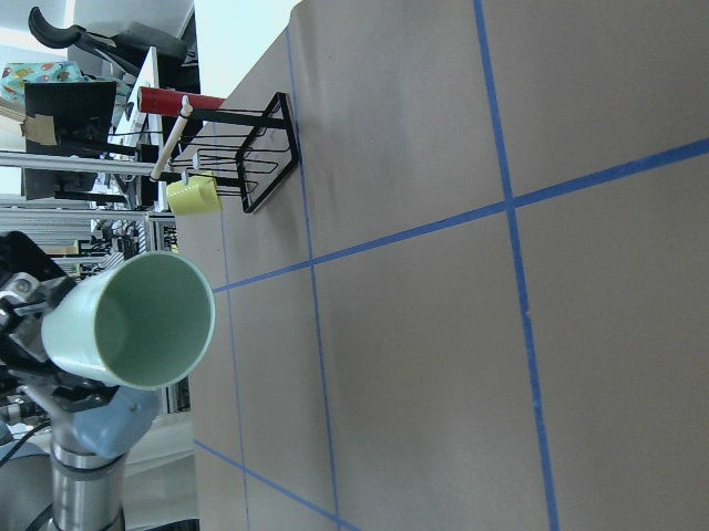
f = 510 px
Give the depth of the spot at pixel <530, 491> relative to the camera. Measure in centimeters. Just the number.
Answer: 47.5
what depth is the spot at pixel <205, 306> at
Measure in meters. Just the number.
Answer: 0.310
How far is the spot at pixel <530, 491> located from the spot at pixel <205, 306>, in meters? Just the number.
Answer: 0.355
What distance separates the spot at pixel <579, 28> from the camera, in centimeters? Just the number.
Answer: 41.5
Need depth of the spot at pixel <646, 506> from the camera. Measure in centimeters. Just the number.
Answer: 38.5
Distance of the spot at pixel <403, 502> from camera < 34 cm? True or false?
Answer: False
